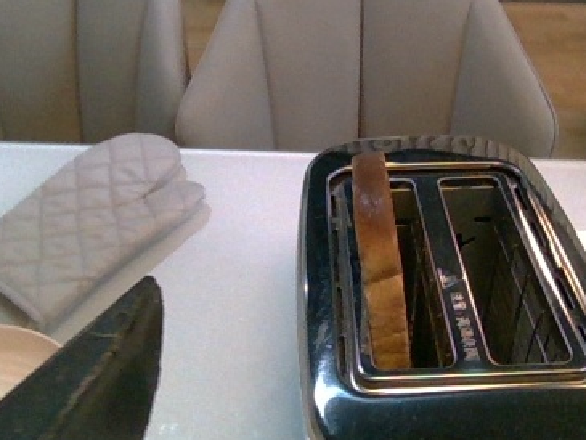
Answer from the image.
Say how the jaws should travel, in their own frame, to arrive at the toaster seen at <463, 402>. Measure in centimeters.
4.8 centimeters to the right, 15.2 centimeters down, 10.5 centimeters forward
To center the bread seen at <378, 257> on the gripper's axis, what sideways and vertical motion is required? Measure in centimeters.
1.6 centimeters to the right, 12.9 centimeters down
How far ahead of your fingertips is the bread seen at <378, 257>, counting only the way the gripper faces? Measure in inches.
6.8 inches
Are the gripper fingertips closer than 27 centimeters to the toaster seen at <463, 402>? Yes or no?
yes
